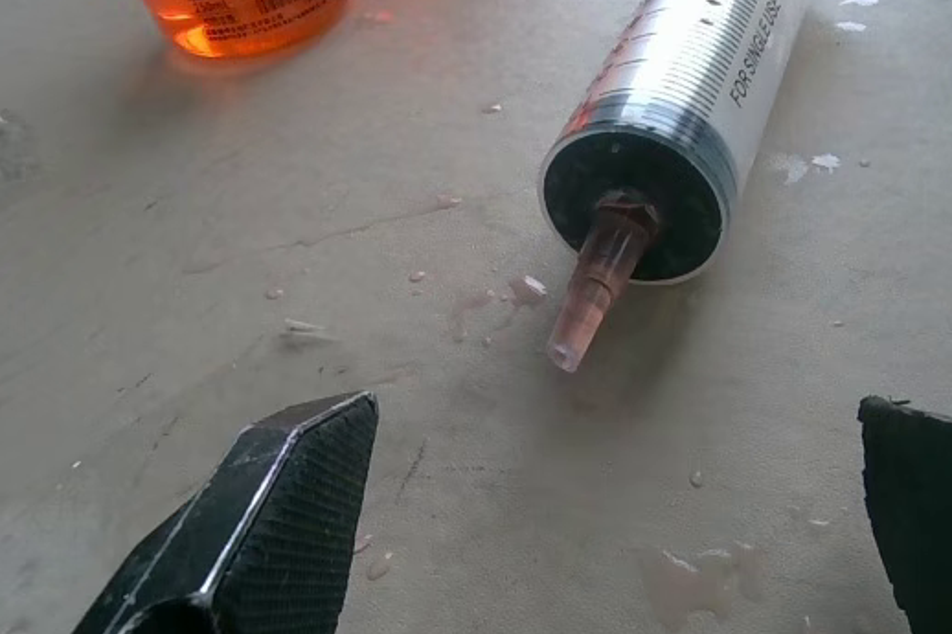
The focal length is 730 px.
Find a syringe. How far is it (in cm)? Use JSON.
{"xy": [647, 168], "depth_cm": 12.6}
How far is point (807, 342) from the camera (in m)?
0.14
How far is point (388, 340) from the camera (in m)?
0.15
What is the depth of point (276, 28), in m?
0.22
